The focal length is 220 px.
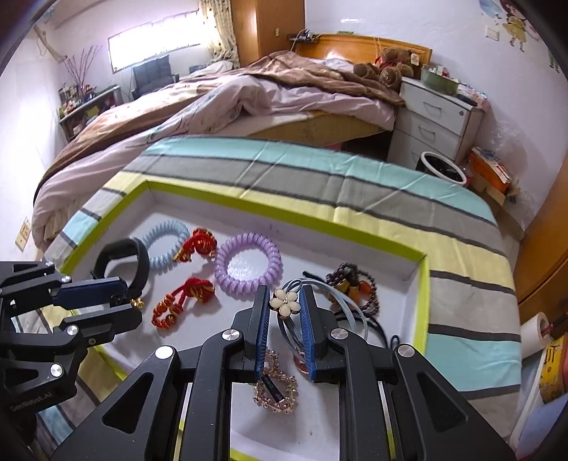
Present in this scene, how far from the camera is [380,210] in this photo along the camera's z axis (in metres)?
0.20

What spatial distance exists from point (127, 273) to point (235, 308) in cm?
11.1

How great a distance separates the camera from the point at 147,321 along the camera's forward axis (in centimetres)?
13.3

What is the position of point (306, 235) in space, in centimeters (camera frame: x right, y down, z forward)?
(1.8, -0.2, 16.4)

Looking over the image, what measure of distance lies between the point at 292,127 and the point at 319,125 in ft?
0.43

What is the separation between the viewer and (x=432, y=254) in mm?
165

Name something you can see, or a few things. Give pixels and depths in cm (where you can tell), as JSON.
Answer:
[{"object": "gold hairpin", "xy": [275, 388], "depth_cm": 9.9}, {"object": "flower hair tie", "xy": [284, 304]}]

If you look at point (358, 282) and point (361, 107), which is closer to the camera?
point (358, 282)

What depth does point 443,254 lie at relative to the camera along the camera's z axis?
163 millimetres

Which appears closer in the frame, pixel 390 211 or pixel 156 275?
pixel 156 275

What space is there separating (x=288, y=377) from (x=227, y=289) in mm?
74

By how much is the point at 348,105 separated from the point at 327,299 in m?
0.91

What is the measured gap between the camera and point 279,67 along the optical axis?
1.38 metres

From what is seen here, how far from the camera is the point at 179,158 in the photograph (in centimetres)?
29.2

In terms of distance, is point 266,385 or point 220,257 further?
point 220,257

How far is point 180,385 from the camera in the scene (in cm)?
6.1

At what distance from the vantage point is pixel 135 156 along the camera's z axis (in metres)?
0.49

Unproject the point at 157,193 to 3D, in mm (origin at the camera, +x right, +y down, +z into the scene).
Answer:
(-137, -49, 210)
